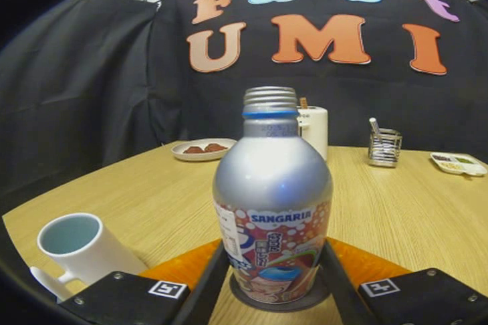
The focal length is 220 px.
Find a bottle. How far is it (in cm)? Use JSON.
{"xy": [273, 186], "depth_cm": 9.8}
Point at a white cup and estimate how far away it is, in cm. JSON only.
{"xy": [314, 115], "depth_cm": 53.3}
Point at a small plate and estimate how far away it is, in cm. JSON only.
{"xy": [190, 156], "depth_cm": 62.2}
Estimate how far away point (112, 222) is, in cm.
27.2
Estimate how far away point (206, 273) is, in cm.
9.6
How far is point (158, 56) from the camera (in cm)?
92.5
